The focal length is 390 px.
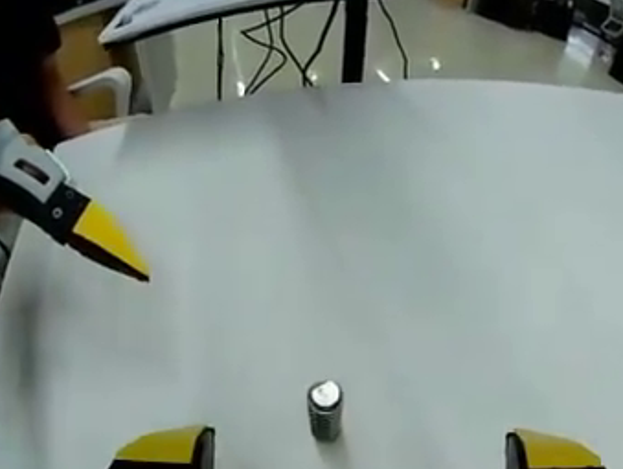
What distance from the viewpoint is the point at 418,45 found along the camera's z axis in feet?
9.754

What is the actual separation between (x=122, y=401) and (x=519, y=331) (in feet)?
0.854

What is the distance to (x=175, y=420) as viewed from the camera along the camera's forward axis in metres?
0.196

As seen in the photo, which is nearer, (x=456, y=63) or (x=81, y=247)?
(x=81, y=247)

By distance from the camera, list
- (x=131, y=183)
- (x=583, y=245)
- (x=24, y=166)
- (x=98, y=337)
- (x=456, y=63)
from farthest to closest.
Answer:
1. (x=456, y=63)
2. (x=131, y=183)
3. (x=583, y=245)
4. (x=98, y=337)
5. (x=24, y=166)

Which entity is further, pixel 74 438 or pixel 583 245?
pixel 583 245

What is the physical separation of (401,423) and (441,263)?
0.408 ft

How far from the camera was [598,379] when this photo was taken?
0.196 meters

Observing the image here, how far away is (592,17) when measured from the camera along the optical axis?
3795 mm

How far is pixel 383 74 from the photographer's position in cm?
246.8

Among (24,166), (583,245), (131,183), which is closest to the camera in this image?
(24,166)

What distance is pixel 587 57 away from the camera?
3.451m

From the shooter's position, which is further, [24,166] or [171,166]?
[171,166]

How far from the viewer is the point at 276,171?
35.0cm

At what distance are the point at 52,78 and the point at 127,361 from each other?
79.9cm

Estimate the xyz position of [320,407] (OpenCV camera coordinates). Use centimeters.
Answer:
(0.3, 7.3, 15.3)

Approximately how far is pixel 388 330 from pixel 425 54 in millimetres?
3107

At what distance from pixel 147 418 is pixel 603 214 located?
1.407 ft

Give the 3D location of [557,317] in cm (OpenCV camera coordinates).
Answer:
(17.6, 5.7, 23.4)

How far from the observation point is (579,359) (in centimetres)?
20.9

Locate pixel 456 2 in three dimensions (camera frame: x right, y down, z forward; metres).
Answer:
(1.770, -3.049, 4.140)

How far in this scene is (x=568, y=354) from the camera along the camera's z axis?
0.213 m

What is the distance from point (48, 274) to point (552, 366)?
389 mm
